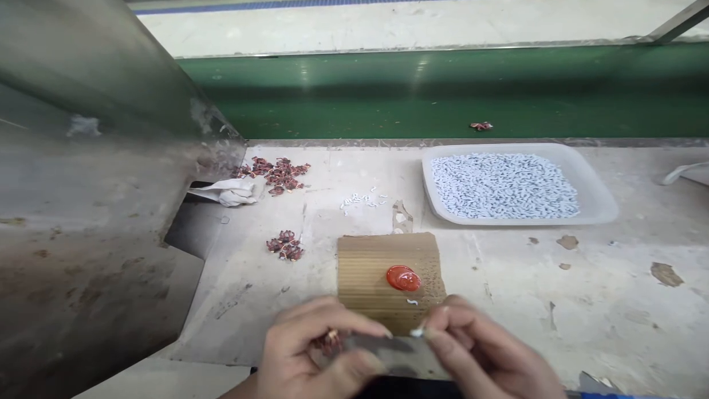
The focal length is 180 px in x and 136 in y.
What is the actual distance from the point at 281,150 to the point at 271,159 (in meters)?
0.030

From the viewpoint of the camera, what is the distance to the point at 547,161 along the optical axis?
310 millimetres

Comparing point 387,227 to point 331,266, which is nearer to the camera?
point 331,266

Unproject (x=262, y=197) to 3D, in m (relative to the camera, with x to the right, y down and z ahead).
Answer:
(-0.156, -0.006, 0.291)

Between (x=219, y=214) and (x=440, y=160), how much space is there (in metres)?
0.369

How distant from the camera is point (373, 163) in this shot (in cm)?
33.3

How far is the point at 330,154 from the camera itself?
334mm

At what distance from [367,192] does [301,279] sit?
0.644 ft

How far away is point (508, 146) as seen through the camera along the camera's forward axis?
1.017 feet

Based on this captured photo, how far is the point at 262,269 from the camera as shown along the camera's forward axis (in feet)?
0.802

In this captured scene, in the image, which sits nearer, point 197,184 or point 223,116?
point 197,184

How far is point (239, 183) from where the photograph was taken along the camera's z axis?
10.39 inches

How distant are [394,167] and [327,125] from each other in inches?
56.55

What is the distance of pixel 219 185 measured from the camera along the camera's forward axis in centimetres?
23.4

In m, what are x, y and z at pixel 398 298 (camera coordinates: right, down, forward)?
(0.054, 0.167, 0.240)

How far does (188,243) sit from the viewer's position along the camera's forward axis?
0.823ft

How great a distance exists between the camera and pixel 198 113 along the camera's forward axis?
8.16 inches

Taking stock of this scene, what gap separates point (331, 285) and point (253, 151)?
13.08 inches

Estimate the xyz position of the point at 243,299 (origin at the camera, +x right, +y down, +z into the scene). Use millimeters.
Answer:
(-149, 177, 226)

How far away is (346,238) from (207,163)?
9.55 inches

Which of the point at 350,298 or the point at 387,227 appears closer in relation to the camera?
the point at 350,298
